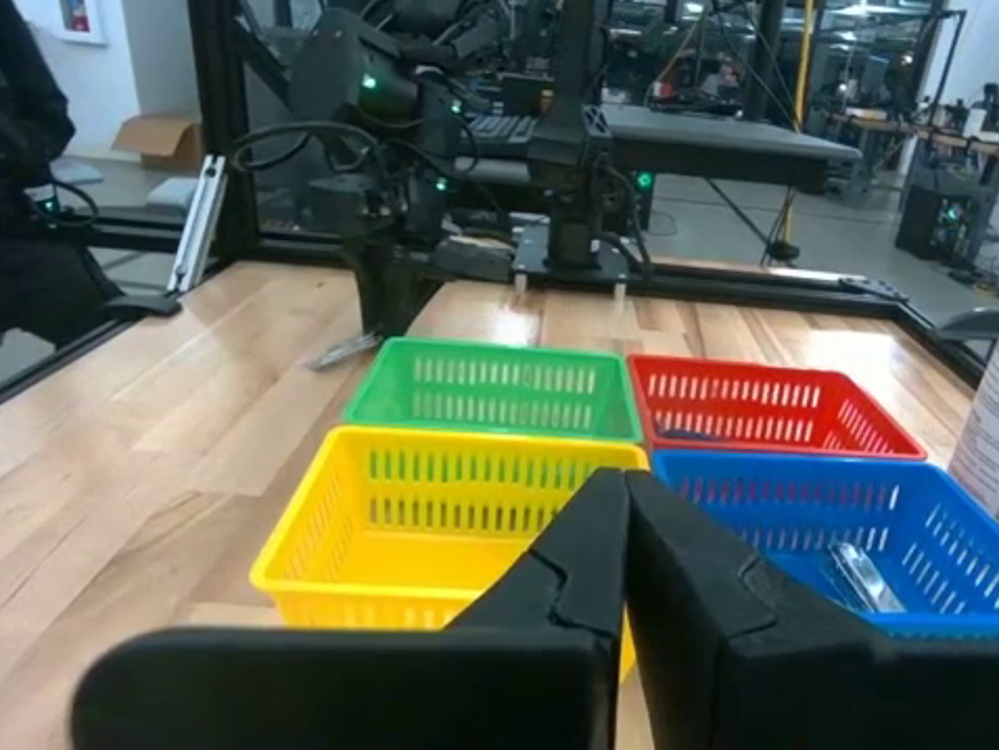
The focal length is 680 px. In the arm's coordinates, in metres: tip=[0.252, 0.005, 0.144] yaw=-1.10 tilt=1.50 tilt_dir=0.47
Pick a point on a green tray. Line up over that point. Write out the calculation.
Green tray: at (442, 385)
Going straight down, the gripper lands: below the picture
Gap right in the picture ≈ -0.082 m
Gap up in the picture ≈ 0.306 m
Picture right, in the arm's axes = (cos(yaw), sin(yaw)) = (cos(-1.10), sin(-1.10)) = (0.454, -0.891)
Picture up, in the arm's axes = (-sin(yaw), cos(yaw)) = (0.891, 0.454)
Move = gap right * picture right + gap up * picture up = -0.082 * (0.454, -0.891) + 0.306 * (0.891, 0.454) = (0.235, 0.212) m
Target = tip + move = (0.252, 0.005) + (0.235, 0.212) = (0.487, 0.217) m
Length of the move = sqrt(0.235^2 + 0.212^2) = 0.316 m
Already lined up (within 0.02 m)? 0.316 >= 0.02, so no
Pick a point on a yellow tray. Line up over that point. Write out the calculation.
Yellow tray: at (423, 506)
Going straight down, the gripper lands: below the picture
Gap right in the picture ≈ -0.071 m
Gap up in the picture ≈ 0.191 m
Picture right, in the arm's axes = (cos(yaw), sin(yaw)) = (cos(-1.10), sin(-1.10)) = (0.454, -0.891)
Picture up, in the arm's axes = (-sin(yaw), cos(yaw)) = (0.891, 0.454)
Move = gap right * picture right + gap up * picture up = -0.071 * (0.454, -0.891) + 0.191 * (0.891, 0.454) = (0.138, 0.150) m
Target = tip + move = (0.252, 0.005) + (0.138, 0.150) = (0.390, 0.155) m
Length of the move = sqrt(0.138^2 + 0.150^2) = 0.204 m
Already lined up (within 0.02 m)? 0.204 >= 0.02, so no
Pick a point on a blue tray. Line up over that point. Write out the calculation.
Blue tray: at (799, 502)
Going straight down, the gripper lands: below the picture
Gap right in the picture ≈ 0.121 m
Gap up in the picture ≈ 0.200 m
Picture right, in the arm's axes = (cos(yaw), sin(yaw)) = (cos(-1.10), sin(-1.10)) = (0.454, -0.891)
Picture up, in the arm's axes = (-sin(yaw), cos(yaw)) = (0.891, 0.454)
Move = gap right * picture right + gap up * picture up = 0.121 * (0.454, -0.891) + 0.200 * (0.891, 0.454) = (0.233, -0.017) m
Target = tip + move = (0.252, 0.005) + (0.233, -0.017) = (0.485, -0.012) m
Length of the move = sqrt(0.233^2 + (-0.017)^2) = 0.234 m
Already lined up (within 0.02 m)? 0.234 >= 0.02, so no
